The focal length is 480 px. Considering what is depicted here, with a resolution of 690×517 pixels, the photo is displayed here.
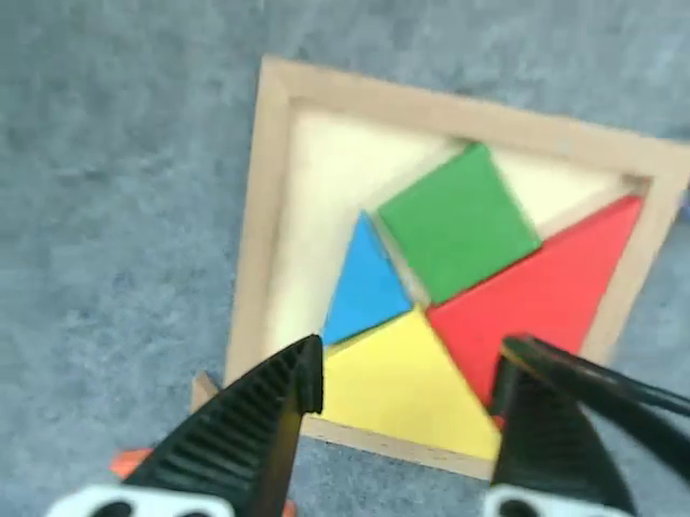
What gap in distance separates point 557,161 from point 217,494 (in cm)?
11.5

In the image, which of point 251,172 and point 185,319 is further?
point 185,319

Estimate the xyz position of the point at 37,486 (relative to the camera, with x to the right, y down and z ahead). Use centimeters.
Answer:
(-14.0, 9.9, 21.1)

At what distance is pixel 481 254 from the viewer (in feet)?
0.453

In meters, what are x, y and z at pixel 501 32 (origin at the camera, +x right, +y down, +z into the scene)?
(0.037, -0.058, 0.125)

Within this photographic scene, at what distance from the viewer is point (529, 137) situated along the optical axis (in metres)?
0.129

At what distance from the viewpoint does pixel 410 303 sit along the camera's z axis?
14.9cm

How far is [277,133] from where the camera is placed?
138 millimetres

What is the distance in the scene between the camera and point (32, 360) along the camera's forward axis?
185 mm

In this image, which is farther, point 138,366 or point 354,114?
point 138,366

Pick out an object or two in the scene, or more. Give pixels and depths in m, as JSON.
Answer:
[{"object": "wooden tray", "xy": [259, 217], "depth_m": 0.146}]

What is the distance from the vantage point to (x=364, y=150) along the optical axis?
137mm

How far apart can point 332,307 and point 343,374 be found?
0.92 inches

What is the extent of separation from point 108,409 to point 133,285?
0.058 metres

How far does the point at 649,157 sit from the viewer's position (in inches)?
5.05

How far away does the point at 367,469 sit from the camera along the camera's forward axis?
0.183 m

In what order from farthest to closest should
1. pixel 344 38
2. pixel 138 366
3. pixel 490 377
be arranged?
pixel 138 366
pixel 490 377
pixel 344 38
